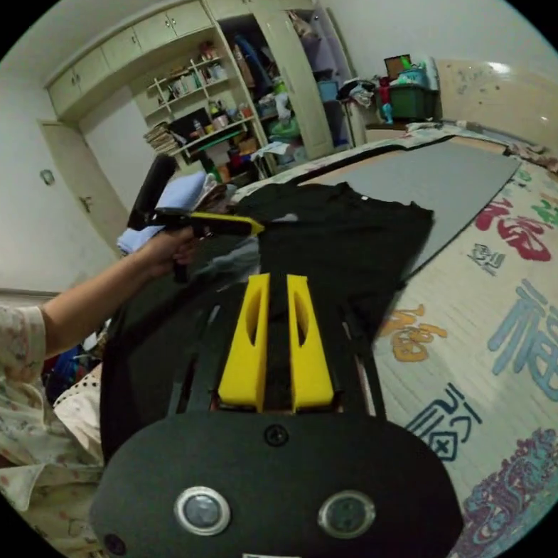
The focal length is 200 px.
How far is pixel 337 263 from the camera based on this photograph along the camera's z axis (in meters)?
0.31

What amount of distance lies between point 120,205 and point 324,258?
11.667ft

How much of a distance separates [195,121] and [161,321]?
8.966 ft

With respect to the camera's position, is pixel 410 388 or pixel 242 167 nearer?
pixel 410 388

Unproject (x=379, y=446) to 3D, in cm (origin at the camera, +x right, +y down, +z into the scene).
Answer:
(2.8, 4.5, 3.9)

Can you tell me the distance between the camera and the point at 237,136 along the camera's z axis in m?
2.29

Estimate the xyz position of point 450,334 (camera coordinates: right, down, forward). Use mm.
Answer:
(198, 63, 175)

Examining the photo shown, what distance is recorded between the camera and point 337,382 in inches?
2.44

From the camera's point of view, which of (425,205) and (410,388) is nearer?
(410,388)

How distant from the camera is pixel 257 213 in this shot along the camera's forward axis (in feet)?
1.91

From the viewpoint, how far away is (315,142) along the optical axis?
93.80 inches

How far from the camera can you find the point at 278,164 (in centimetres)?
253.1

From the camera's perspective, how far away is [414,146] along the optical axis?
754 millimetres

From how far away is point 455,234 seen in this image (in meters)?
0.27

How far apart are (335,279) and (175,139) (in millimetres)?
2786

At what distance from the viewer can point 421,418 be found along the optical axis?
0.431 feet

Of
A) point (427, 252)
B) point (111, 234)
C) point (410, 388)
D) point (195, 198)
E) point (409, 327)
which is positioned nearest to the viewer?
point (410, 388)

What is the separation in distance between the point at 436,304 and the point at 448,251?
4.61 inches

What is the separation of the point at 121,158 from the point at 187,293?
3.37 metres

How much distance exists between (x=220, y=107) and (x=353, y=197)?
9.498 ft

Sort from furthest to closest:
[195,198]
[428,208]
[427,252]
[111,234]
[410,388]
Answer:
[111,234] → [195,198] → [428,208] → [427,252] → [410,388]

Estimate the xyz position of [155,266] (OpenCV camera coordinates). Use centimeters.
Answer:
(-20.2, -2.0, 29.0)
